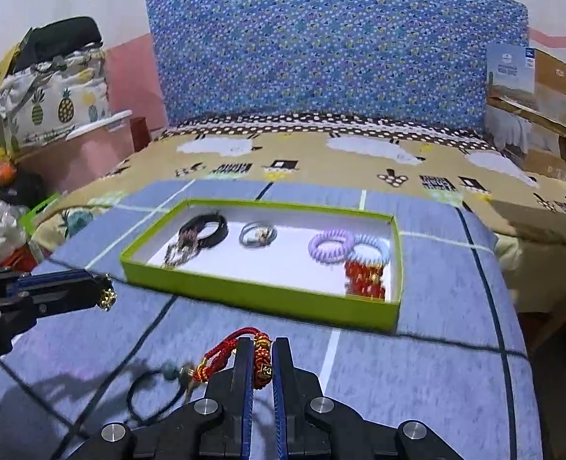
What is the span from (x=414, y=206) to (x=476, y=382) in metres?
0.294

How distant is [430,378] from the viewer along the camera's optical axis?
7.26 inches

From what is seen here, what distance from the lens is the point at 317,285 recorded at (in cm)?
28.3

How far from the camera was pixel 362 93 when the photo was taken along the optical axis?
4.251 feet

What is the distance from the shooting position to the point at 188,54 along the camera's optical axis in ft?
4.331

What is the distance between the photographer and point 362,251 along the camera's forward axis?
323 mm

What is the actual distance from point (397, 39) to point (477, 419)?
4.818 ft

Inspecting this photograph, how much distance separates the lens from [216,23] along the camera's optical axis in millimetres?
1218

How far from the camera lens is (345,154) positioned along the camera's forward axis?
0.905 metres

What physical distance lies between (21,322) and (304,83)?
4.792ft

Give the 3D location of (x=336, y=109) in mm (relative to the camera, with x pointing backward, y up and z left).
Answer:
(-1364, 593, -266)

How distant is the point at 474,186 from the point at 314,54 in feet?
3.151

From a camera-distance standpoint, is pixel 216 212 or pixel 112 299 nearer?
pixel 112 299

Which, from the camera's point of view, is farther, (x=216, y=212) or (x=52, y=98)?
(x=52, y=98)

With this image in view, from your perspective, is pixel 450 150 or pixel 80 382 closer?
pixel 80 382

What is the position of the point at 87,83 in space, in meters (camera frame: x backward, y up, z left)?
(-0.912, 0.625, 0.755)

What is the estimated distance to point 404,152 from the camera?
0.952 metres

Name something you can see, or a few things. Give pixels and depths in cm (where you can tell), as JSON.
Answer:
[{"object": "red cord bracelet", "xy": [262, 359]}, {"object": "blue headboard", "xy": [335, 43], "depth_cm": 119.6}, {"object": "green-walled tray", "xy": [262, 293], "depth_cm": 24.4}]
